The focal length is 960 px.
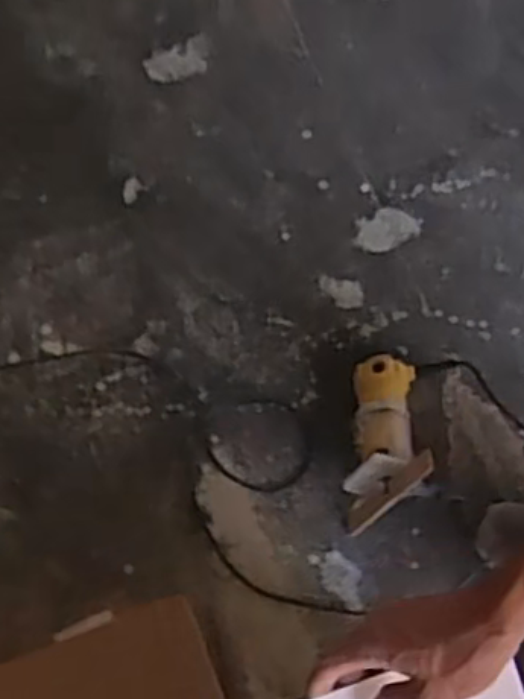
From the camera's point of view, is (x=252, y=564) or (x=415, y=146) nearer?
(x=252, y=564)

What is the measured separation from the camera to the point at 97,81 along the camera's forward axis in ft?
5.167

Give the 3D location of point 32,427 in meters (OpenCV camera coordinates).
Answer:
(-0.319, 0.112, 1.364)

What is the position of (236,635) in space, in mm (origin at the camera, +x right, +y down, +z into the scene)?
(-35, 377, 1240)

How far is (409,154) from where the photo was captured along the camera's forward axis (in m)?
1.466

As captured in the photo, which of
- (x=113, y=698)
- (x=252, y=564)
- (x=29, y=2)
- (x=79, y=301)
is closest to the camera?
(x=113, y=698)

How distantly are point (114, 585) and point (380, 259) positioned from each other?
1.956 ft

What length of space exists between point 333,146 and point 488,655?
3.403 ft

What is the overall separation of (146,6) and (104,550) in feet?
2.780

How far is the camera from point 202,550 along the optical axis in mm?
1290

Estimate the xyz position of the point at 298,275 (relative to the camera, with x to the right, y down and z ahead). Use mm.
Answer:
(54, -104, 1425)

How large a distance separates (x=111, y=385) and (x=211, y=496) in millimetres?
216

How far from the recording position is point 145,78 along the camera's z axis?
1546 mm

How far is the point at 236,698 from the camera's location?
3.959 feet

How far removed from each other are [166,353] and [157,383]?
0.047 metres

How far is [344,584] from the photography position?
1.263 m

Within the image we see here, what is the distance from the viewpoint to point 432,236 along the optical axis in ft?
4.678

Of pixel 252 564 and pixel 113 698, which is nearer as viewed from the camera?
pixel 113 698

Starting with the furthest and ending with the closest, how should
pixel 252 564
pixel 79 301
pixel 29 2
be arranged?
pixel 29 2, pixel 79 301, pixel 252 564

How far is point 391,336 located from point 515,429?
0.220 metres

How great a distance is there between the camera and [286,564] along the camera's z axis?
1.281 meters

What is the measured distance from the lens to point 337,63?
152.7 cm
